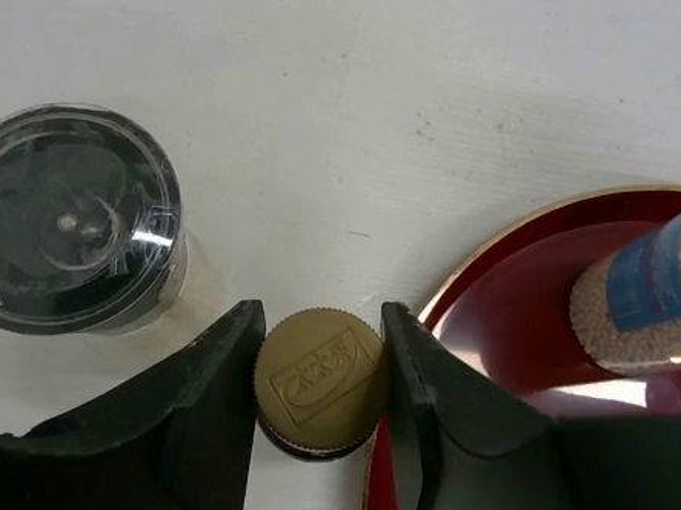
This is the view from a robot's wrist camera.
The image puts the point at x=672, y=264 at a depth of 20.9cm.
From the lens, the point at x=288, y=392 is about 11.9cm away.
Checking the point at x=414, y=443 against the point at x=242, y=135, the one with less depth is the point at x=414, y=443.
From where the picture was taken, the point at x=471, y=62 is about 32.9cm away.
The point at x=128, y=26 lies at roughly 31.5cm from the camera.
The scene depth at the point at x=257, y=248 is 28.9cm.
